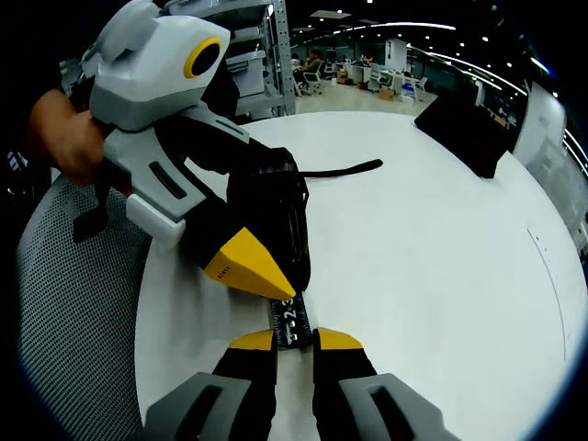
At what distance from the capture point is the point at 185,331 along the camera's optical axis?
0.13 meters

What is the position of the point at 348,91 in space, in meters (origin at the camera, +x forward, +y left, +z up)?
(3.155, -1.081, 2.930)

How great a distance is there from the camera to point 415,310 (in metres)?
0.13

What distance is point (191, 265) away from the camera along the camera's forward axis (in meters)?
0.17

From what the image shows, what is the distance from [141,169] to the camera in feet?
0.23

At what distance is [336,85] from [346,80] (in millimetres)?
327

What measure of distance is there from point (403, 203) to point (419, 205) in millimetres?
22

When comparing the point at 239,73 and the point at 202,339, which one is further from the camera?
the point at 239,73

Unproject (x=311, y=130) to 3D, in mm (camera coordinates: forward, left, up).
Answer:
(335, -29, 194)

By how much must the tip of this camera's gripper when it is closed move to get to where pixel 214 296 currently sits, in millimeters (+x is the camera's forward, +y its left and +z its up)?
(26, 75, 7)

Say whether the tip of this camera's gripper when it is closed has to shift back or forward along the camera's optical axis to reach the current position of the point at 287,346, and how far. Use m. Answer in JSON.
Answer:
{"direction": "back", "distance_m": 0.022}

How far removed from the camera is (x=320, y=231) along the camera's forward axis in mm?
185

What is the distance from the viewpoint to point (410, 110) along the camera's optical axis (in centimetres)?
236.2

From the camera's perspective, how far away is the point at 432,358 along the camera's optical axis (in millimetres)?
100

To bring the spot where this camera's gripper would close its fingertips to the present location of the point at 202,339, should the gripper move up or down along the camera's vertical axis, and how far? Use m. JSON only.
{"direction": "down", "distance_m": 0.025}

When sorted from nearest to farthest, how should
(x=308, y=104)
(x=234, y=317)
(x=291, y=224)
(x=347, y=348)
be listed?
(x=347, y=348) → (x=291, y=224) → (x=234, y=317) → (x=308, y=104)

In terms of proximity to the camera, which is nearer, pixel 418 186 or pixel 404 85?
pixel 418 186

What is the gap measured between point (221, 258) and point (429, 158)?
0.34m

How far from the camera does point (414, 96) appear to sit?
8.968 feet

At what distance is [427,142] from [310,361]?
1.342ft

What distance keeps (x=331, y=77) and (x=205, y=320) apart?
5.28 m

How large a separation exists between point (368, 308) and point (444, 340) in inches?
3.03

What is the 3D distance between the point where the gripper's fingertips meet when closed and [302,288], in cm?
2.4

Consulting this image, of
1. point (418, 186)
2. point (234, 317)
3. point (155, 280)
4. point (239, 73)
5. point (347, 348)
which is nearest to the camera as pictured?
point (347, 348)

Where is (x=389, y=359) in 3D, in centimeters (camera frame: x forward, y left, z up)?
(10.8, -6.7, -9.3)

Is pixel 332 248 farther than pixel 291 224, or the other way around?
pixel 332 248

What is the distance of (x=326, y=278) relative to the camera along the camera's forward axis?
0.15 metres
